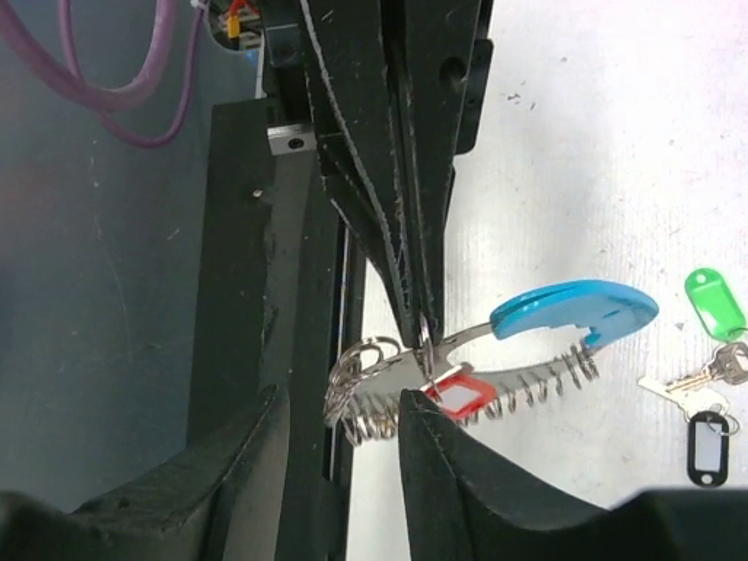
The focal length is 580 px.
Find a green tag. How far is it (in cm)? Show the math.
Location: (718, 302)
Edges: (695, 269), (734, 340)
Apparent size = sqrt((734 - 695)**2 + (340 - 269)**2) = 81 px
Physical size ~ 5.0 cm
Depth = focal length * physical size / apparent size = 580 * 5.0 / 81 = 35.8 cm
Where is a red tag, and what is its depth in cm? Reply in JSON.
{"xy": [458, 394], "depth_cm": 20.4}
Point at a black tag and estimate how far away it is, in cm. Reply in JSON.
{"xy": [710, 445], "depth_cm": 35.7}
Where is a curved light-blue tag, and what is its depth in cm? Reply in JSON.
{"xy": [575, 311], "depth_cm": 19.0}
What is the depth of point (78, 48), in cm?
60.2
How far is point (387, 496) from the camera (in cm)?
43.6
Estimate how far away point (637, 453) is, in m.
0.374
